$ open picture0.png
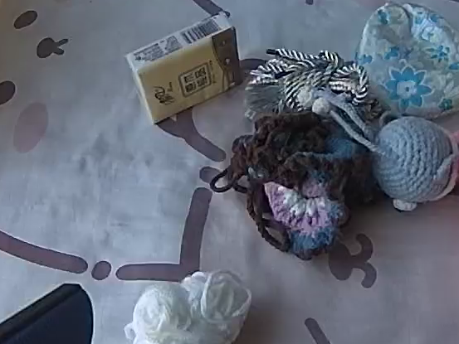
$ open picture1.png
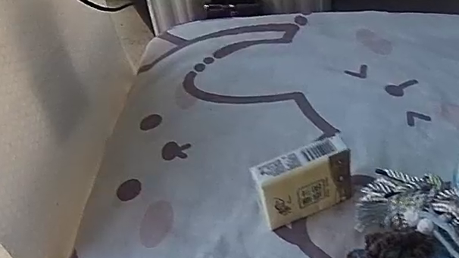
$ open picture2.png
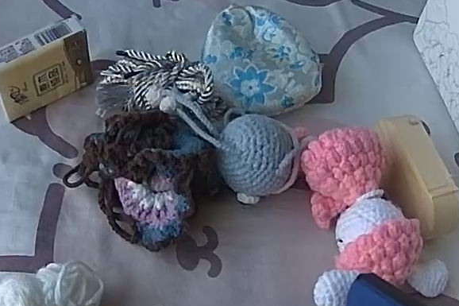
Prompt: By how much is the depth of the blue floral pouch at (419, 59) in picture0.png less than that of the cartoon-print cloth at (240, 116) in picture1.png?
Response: 4.3 inches.

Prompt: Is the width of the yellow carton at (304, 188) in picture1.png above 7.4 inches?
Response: No.

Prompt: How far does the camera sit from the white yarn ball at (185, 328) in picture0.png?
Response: 11.8 inches.

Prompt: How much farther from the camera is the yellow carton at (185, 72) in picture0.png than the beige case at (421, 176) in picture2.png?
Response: 2.3 inches.

